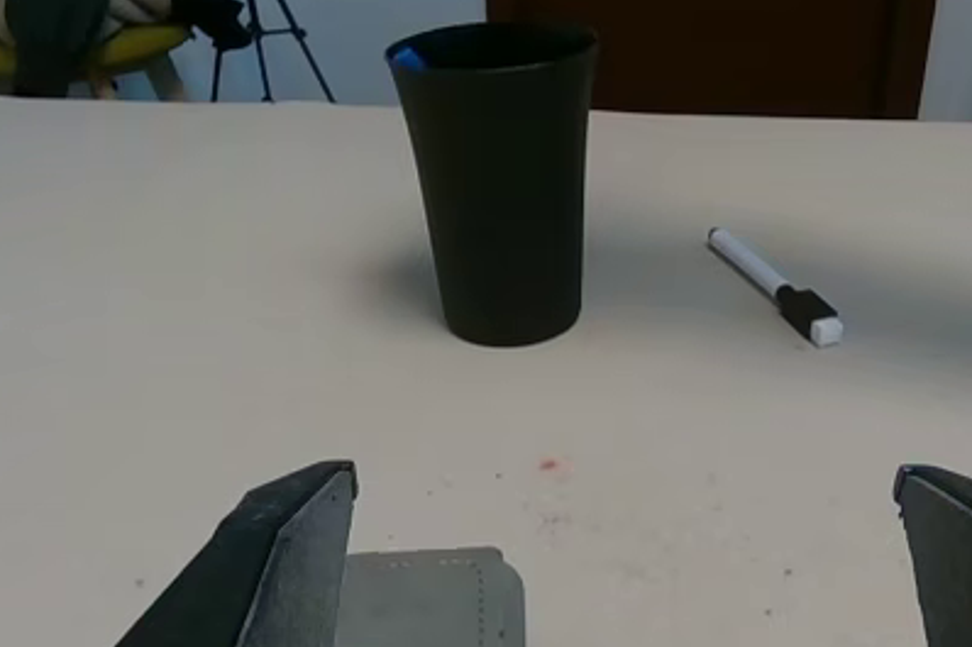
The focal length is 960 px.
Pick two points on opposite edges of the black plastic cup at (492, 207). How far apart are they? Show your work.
Physical span ≈ 13.3 cm
Endpoints: (492, 25), (492, 345)
Span in the image = 345 - 25 = 320 px
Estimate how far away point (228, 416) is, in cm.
36.5
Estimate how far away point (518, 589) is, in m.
0.25
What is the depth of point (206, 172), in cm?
61.5
